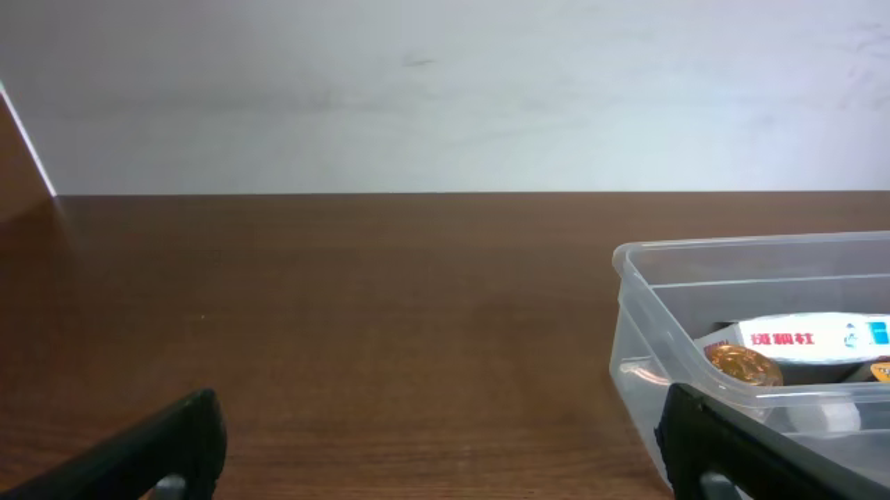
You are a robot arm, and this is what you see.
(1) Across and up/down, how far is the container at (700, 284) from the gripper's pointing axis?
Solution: right 17.4 centimeters and down 8.3 centimeters
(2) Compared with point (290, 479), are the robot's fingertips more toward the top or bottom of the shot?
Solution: top
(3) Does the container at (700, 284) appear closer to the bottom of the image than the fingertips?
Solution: no
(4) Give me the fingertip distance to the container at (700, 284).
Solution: 27.5 centimeters
